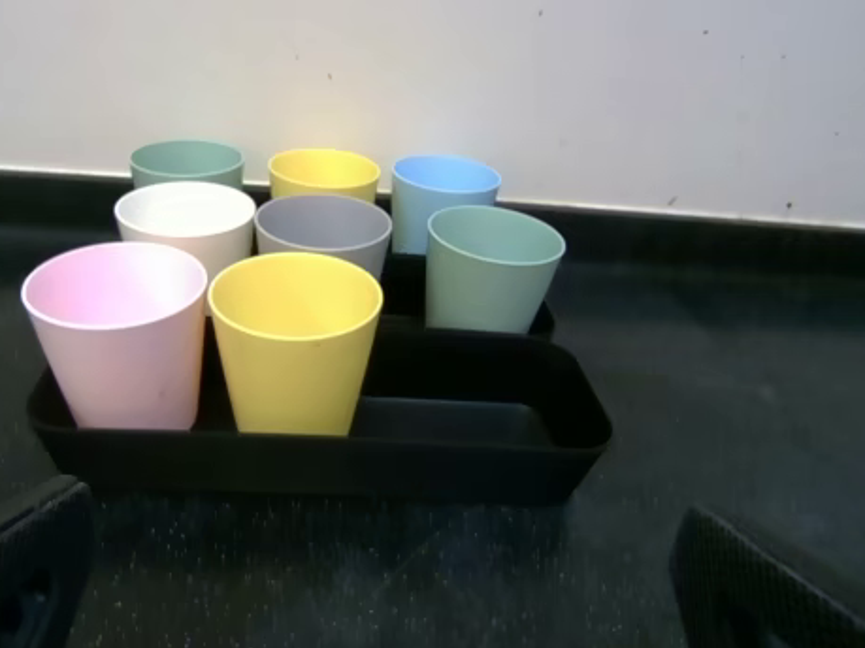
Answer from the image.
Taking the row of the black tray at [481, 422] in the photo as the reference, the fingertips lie below it.
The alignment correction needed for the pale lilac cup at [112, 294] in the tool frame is 12.6 cm to the left and 3.5 cm down.
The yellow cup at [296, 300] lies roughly 20.9 cm from the fingertips.
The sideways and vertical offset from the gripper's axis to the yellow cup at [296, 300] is 4.0 cm to the left and 4.1 cm down.
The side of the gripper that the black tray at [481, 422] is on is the right.
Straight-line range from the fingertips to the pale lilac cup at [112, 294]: 23.1 cm.
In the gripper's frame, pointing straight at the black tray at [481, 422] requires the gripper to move down.
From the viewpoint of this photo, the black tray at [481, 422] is 33.4 cm away.
